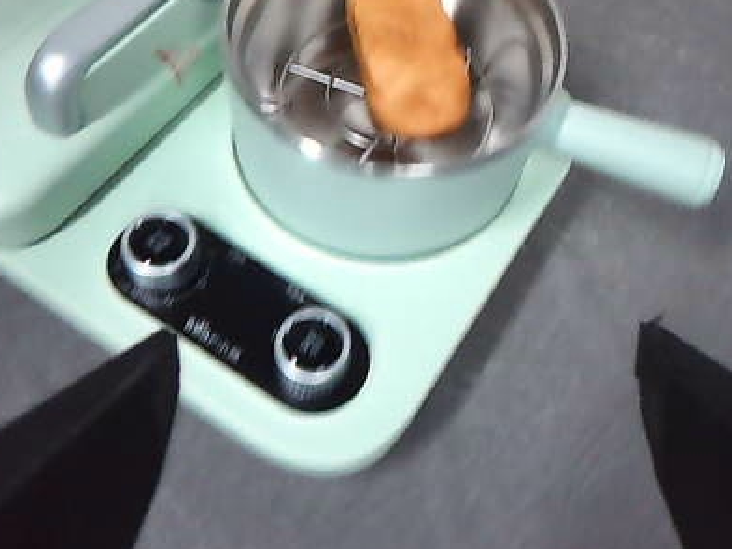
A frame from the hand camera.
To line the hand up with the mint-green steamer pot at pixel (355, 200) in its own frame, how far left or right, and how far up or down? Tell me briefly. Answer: Move the gripper 2.2 centimeters left and 7.7 centimeters down.
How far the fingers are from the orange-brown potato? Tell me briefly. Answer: About 26.1 centimeters straight-line.
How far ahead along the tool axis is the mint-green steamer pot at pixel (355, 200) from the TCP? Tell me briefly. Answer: 22.3 centimeters along the approach axis.
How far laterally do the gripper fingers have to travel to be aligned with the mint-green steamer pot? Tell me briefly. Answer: 2.2 centimeters left, roughly.
